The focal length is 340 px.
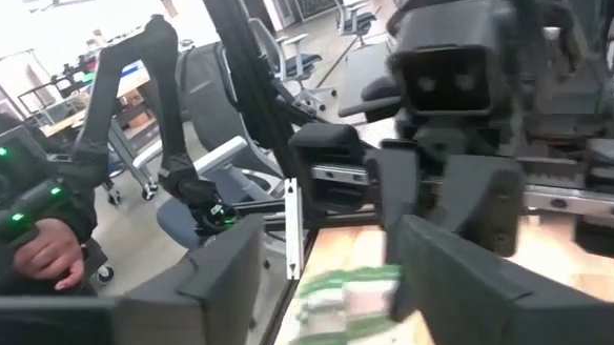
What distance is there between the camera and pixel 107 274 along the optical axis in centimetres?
220.2

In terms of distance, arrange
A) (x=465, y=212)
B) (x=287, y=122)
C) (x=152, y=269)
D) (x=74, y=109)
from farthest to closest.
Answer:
(x=74, y=109)
(x=152, y=269)
(x=287, y=122)
(x=465, y=212)

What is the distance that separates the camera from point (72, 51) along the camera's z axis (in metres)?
3.699

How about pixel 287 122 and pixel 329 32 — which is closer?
pixel 287 122

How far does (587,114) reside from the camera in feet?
1.127

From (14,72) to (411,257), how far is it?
447.8cm

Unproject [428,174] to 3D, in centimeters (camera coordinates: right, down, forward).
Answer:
(6.5, 0.1, 18.3)

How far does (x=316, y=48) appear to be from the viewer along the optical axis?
3887mm

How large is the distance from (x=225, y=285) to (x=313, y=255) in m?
0.476

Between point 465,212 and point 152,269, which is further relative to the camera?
point 152,269

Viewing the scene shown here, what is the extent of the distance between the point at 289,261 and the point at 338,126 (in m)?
0.345

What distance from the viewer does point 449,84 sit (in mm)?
164

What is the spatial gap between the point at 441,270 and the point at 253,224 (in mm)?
50

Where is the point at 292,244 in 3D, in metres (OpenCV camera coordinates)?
(-0.021, 0.108, 0.516)

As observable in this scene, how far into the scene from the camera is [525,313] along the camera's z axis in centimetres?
5.6

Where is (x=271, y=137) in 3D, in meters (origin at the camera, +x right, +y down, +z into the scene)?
(-0.052, -0.052, 0.500)

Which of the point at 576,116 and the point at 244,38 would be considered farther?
the point at 244,38

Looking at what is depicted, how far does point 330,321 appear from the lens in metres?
0.128

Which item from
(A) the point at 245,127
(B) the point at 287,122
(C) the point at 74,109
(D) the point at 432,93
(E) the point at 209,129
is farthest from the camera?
(C) the point at 74,109

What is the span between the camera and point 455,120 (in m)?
0.177

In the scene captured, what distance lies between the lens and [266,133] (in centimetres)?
50.0

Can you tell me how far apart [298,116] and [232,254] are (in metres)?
0.408

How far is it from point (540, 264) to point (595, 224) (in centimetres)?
26.9
